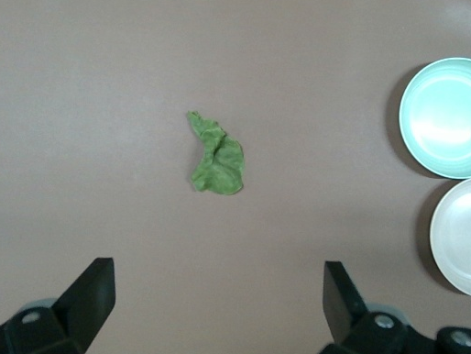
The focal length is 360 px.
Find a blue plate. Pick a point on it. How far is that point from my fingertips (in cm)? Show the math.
Where the fingertips would meet: at (219, 278), depth ≈ 16.4 cm
Blue plate: at (457, 105), depth ≈ 59.5 cm
Ahead = object depth - fingertip depth = 59.5 - 16.4 = 43.1 cm
Right of the fingertips ≈ 37.4 cm
Down from the fingertips ≈ -12.7 cm
Distance = sqrt(ahead^2 + right^2 + down^2) = sqrt(43.1^2 + 37.4^2 + (-12.7)^2) = 58.5 cm
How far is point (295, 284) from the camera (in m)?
0.58
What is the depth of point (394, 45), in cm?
60.2
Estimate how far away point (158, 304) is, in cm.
57.2
